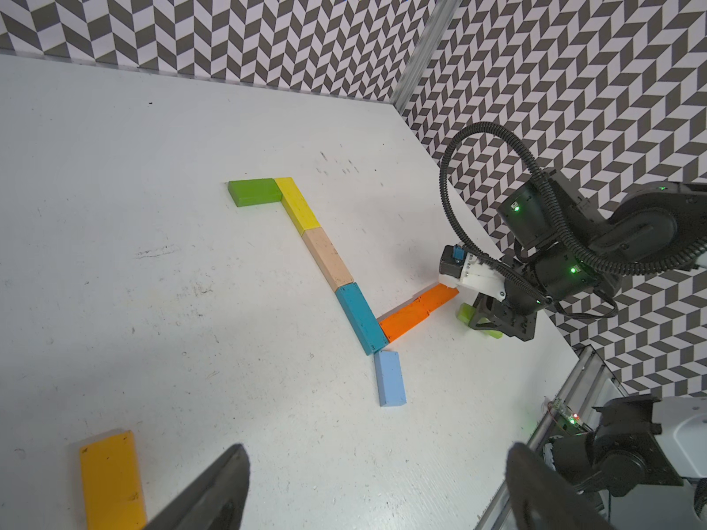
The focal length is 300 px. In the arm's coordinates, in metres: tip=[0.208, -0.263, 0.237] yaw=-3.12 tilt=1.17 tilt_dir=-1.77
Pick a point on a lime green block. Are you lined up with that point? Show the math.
Lime green block: pixel (464, 313)
Going straight down, the gripper lands at: (246, 495)
Gap right in the picture ≈ 0.272 m
Gap up in the picture ≈ 0.224 m
Picture right, in the arm's axes = (cos(yaw), sin(yaw)) = (cos(-3.12), sin(-3.12)) = (-1.000, -0.022)
Picture up, in the arm's axes = (-sin(yaw), cos(yaw)) = (0.022, -1.000)
Move = gap right × picture right + gap up × picture up = 0.272 × (-1.000, -0.022) + 0.224 × (0.022, -1.000) = (-0.267, -0.230) m
Goal = tip + move = (0.208, -0.263) + (-0.267, -0.230) = (-0.059, -0.493) m
Distance to move = √((-0.267)² + (-0.230)²) = 0.352 m
Lined up (within 0.02 m)? 0.352 ≥ 0.02, so no
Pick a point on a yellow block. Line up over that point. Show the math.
Yellow block: pixel (114, 497)
Going straight down, the gripper lands at: (246, 495)
Gap right in the picture ≈ -0.090 m
Gap up in the picture ≈ -0.003 m
Picture right, in the arm's axes = (cos(yaw), sin(yaw)) = (cos(-3.12), sin(-3.12)) = (-1.000, -0.022)
Picture up, in the arm's axes = (-sin(yaw), cos(yaw)) = (0.022, -1.000)
Move = gap right × picture right + gap up × picture up = -0.090 × (-1.000, -0.022) + (-0.003) × (0.022, -1.000) = (0.090, 0.005) m
Goal = tip + move = (0.208, -0.263) + (0.090, 0.005) = (0.298, -0.258) m
Distance to move = √(0.090² + 0.005²) = 0.090 m
Already lined up (within 0.02 m)? 0.090 ≥ 0.02, so no
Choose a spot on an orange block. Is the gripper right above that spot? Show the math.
Orange block: pixel (399, 323)
Going straight down, the gripper lands at: (246, 495)
Gap right in the picture ≈ 0.161 m
Gap up in the picture ≈ 0.189 m
Picture right, in the arm's axes = (cos(yaw), sin(yaw)) = (cos(-3.12), sin(-3.12)) = (-1.000, -0.022)
Picture up, in the arm's axes = (-sin(yaw), cos(yaw)) = (0.022, -1.000)
Move = gap right × picture right + gap up × picture up = 0.161 × (-1.000, -0.022) + 0.189 × (0.022, -1.000) = (-0.157, -0.193) m
Goal = tip + move = (0.208, -0.263) + (-0.157, -0.193) = (0.051, -0.456) m
Distance to move = √((-0.157)² + (-0.193)²) = 0.249 m
Lined up (within 0.02 m)? 0.249 ≥ 0.02, so no
